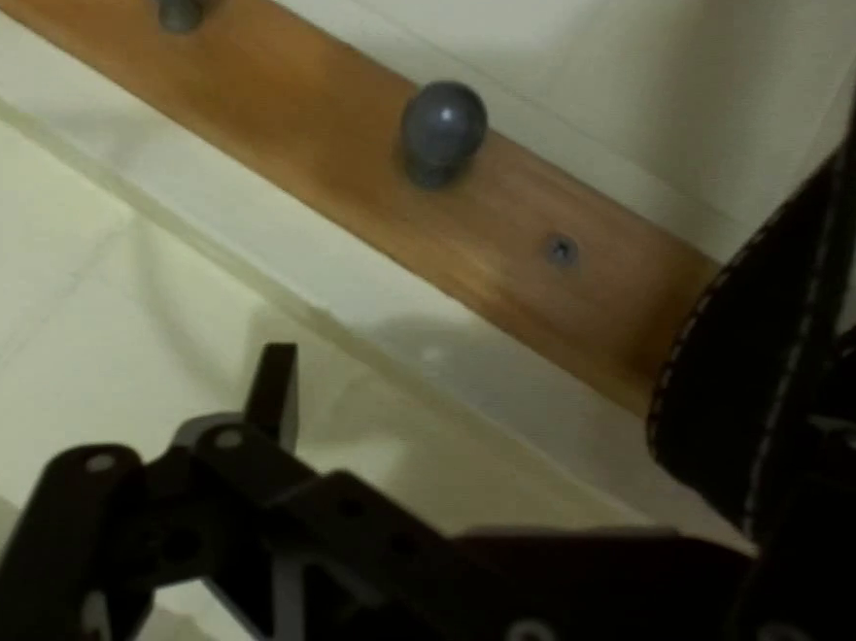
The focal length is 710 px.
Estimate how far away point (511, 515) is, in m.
0.19
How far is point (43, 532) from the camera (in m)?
0.09
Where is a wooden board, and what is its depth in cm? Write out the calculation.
Position in the image: (256, 81)
Edges: (269, 179), (351, 49)
Span in pixels = sqrt((351 - 269)^2 + (179 - 49)^2) = 154 px
True span: about 4.3 cm
Distance from the camera = focal length * true span / span in pixels = 710 * 4.3 / 154 = 19.8 cm
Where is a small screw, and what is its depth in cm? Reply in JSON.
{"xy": [100, 462], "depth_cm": 10.6}
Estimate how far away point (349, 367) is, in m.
0.20
